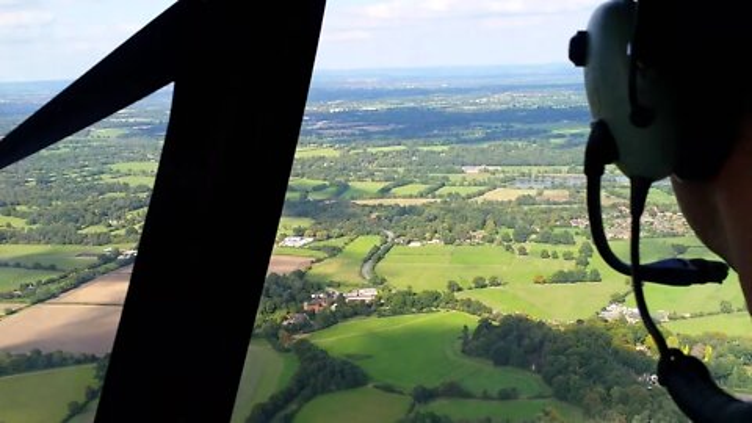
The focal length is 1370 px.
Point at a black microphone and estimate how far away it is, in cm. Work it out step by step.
Location: (649, 271)
Opposite edges: (585, 151), (685, 285)
Apparent span = sqrt((685 - 585)^2 + (285 - 151)^2) = 167 px
True span ≈ 14.0 cm
Distance from the camera = focal length * true span / apparent span = 1370 * 14.0 / 167 = 114.9 cm
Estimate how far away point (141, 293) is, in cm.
140.1
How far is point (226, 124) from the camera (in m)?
1.371
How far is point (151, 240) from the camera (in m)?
1.398
